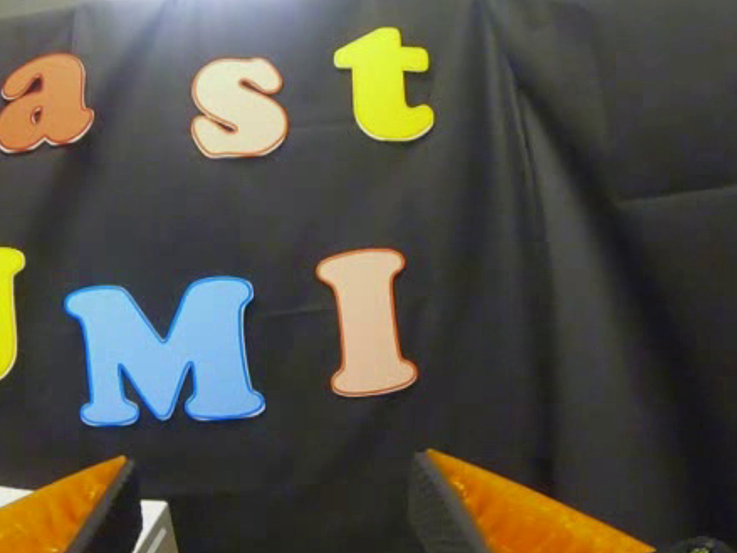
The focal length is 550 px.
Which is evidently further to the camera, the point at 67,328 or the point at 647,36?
the point at 67,328

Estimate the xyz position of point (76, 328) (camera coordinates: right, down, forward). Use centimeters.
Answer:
(-50.9, 11.3, 84.0)

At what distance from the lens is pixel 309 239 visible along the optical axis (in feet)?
3.112

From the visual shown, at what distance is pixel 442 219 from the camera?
100.2 centimetres

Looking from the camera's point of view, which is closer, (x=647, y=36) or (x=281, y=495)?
(x=647, y=36)

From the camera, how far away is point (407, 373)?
942mm

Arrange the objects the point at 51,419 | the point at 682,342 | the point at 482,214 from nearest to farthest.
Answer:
the point at 682,342 → the point at 51,419 → the point at 482,214

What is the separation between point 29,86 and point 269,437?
0.925 m

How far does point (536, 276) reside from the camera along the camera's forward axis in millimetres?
967

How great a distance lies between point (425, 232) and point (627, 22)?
1.852 ft

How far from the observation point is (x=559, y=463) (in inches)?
32.58

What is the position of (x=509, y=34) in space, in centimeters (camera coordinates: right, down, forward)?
(33.6, -59.0, 104.9)

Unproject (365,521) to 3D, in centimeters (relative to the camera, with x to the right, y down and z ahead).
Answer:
(1.3, 50.7, 88.8)

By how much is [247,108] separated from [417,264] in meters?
0.469

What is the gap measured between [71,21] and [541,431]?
134.7cm

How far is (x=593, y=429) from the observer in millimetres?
784

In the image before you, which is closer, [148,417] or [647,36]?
[647,36]

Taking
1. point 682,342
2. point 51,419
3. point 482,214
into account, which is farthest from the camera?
point 482,214

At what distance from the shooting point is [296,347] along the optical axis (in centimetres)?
91.2

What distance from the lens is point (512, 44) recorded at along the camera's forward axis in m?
1.041

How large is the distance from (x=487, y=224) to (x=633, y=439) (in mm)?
525

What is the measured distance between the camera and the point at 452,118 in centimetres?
104.6

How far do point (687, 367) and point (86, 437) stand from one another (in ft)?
3.197
